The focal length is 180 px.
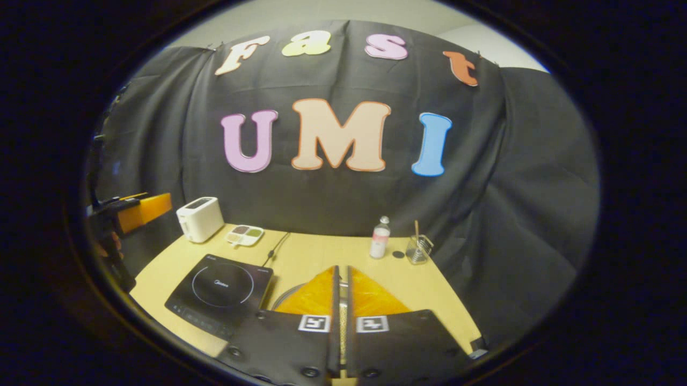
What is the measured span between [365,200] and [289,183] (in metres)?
0.34

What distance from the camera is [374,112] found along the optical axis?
0.59 metres

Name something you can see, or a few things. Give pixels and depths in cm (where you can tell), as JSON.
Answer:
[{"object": "table", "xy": [322, 254], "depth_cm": 66.0}, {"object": "cooktop", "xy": [220, 287], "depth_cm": 32.4}, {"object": "stick", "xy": [416, 229], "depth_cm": 66.8}, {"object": "small bottle", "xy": [380, 237], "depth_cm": 62.1}, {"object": "round metal pot", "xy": [283, 296]}]

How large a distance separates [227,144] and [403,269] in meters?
0.94

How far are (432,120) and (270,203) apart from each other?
2.710ft

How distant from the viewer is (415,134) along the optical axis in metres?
0.62

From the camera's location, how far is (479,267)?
0.66 meters

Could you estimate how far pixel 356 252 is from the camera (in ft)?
2.27

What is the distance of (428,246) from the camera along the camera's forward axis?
62.9 cm

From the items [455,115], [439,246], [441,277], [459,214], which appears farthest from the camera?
[439,246]

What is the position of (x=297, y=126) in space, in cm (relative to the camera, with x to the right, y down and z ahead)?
(-17.9, -31.4, 60.1)

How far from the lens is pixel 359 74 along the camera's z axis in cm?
52.4

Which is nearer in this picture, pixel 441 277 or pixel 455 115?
pixel 441 277

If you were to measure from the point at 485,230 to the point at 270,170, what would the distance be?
1.12m

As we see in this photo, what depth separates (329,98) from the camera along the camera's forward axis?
1.853 ft

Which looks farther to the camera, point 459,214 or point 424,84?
point 459,214

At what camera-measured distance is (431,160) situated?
66.7 cm

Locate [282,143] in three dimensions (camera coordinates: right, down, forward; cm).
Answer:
(-24.3, -24.3, 62.4)
